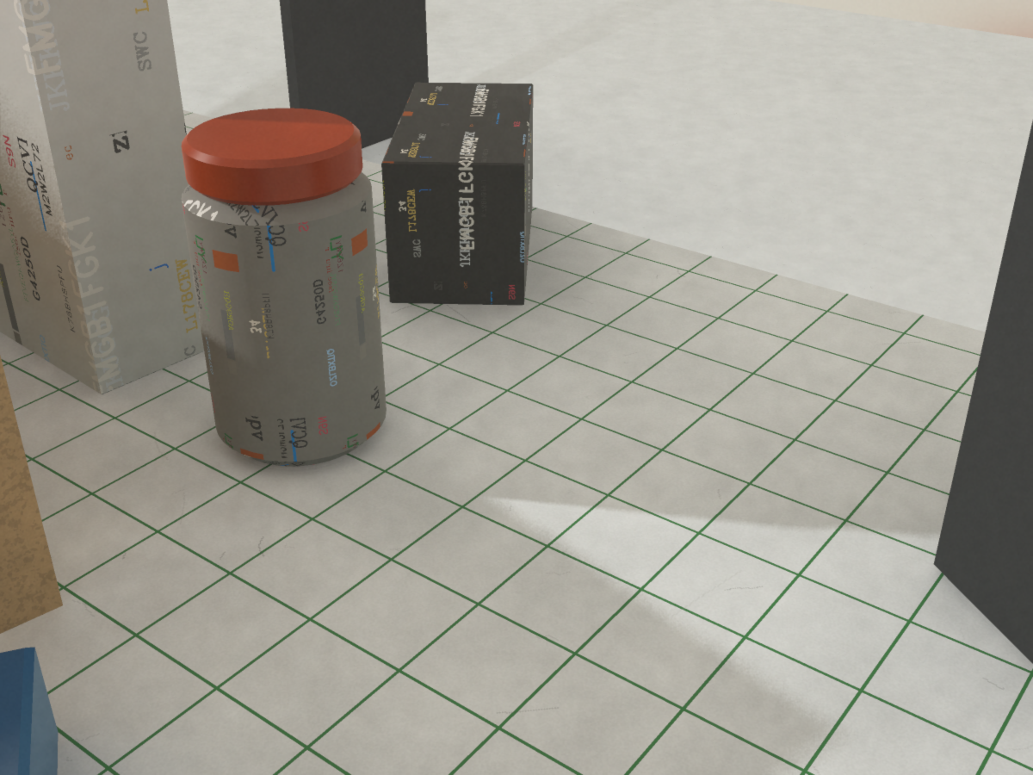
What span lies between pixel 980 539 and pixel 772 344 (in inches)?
6.77

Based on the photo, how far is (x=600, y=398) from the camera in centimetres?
46.6

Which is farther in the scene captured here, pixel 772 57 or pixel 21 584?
pixel 772 57

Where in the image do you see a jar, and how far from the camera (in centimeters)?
[286, 282], 38.3 centimeters

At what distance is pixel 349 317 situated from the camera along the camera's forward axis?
40.1cm

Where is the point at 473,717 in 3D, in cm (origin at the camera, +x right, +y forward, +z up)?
(-1.2, 31.9, -8.9)

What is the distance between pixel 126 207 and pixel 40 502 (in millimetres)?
117

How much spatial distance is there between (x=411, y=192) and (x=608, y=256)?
0.390 ft

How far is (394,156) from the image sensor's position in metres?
0.512

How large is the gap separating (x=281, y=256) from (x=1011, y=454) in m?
0.227

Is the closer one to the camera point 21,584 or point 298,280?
point 21,584

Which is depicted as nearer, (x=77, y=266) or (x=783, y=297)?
(x=77, y=266)

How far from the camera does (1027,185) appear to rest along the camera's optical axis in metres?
0.306

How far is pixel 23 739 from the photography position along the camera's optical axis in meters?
0.269

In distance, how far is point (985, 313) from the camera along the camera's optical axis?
227.5 cm

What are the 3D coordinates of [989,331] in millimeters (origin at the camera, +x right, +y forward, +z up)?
(132, 330, 16)

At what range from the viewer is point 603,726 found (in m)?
0.317

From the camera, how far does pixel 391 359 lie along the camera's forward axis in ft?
1.621
